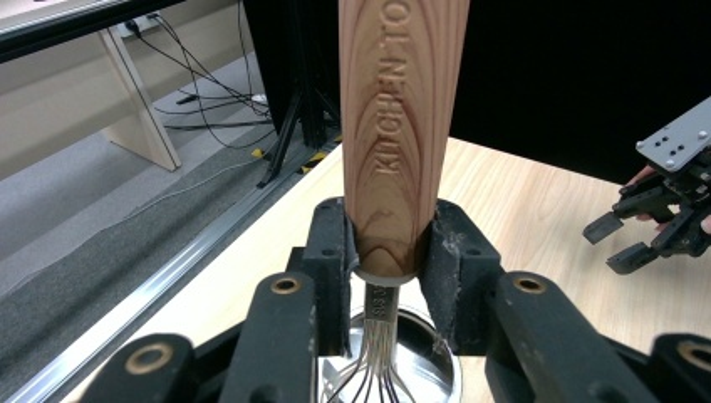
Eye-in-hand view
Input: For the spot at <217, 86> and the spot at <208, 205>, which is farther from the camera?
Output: spot at <217, 86>
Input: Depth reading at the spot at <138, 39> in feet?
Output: 4.5
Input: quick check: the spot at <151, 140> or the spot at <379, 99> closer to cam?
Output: spot at <379, 99>
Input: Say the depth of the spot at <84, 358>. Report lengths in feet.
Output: 3.4
